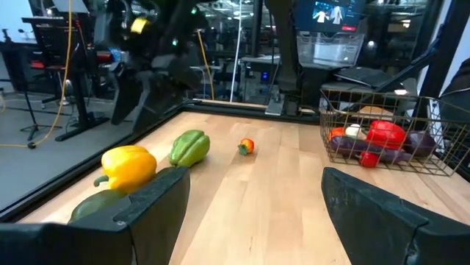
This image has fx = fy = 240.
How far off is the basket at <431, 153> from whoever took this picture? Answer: 0.546 m
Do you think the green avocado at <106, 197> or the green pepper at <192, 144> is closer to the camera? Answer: the green avocado
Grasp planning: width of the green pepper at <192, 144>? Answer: 0.087 m
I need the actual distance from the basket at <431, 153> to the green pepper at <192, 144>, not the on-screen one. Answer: 0.546 m
